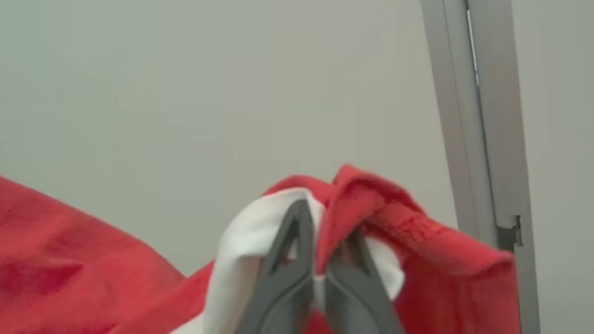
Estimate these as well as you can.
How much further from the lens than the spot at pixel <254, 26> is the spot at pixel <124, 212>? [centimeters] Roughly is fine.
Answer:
19 cm
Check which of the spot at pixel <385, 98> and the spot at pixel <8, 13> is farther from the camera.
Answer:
the spot at pixel <8, 13>
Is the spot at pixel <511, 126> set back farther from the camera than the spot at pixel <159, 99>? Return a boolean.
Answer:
false
